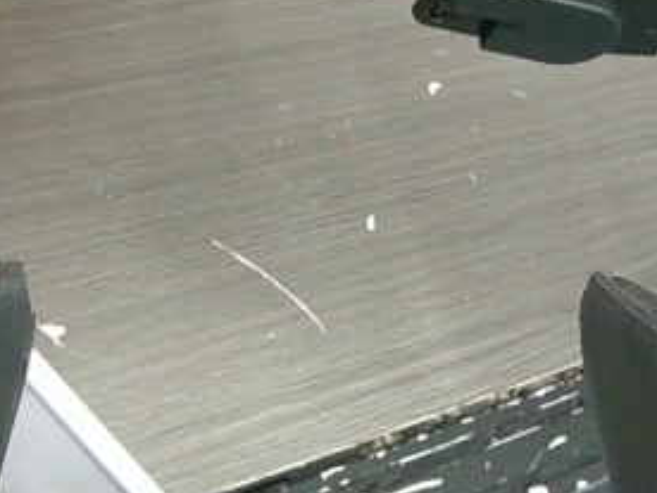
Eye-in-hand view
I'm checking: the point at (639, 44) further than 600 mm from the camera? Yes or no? No
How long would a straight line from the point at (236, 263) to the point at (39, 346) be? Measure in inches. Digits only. 4.4
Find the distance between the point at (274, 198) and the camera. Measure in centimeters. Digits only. 52.9
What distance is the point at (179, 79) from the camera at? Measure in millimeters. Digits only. 528
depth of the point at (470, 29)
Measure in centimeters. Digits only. 28.3
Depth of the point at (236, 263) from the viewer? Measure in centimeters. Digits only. 50.9
